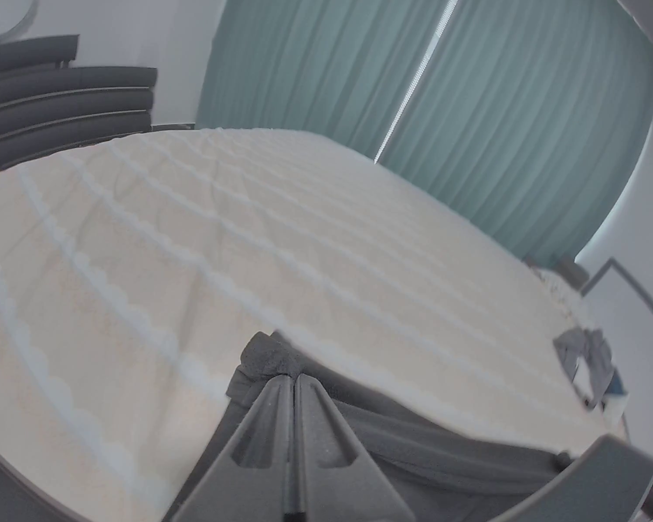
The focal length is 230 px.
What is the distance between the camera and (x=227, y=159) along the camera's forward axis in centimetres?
39.8

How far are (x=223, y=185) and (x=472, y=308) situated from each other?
0.47 meters

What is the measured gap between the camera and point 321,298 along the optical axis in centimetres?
23.0

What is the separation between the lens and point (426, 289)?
0.34 m

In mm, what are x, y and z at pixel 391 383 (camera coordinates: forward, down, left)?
(189, 110, -62)

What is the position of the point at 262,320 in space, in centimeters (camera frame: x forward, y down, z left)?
(18.0, 5.0, 5.3)

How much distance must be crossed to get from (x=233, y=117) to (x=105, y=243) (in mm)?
1968

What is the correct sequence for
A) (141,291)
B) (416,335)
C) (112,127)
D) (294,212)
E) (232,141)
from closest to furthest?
(141,291) < (416,335) < (294,212) < (232,141) < (112,127)

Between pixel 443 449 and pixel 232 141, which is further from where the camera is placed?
pixel 232 141

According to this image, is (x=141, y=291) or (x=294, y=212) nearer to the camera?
(x=141, y=291)

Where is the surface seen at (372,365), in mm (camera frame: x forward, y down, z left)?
(195, 95, -44)

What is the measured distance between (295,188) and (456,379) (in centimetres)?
39.2

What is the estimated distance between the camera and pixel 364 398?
0.15 metres

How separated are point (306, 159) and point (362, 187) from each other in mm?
179

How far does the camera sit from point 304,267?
25.5 centimetres

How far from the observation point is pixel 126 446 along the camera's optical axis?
0.07 metres

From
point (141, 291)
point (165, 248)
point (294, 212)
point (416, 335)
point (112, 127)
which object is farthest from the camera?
point (112, 127)

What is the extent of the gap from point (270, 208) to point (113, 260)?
0.716 ft

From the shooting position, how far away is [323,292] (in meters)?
0.24

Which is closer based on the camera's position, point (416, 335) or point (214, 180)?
point (416, 335)

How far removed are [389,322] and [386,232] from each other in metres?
0.23

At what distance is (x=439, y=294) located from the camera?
0.35 m

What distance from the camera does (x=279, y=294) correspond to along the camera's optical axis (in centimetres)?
20.9
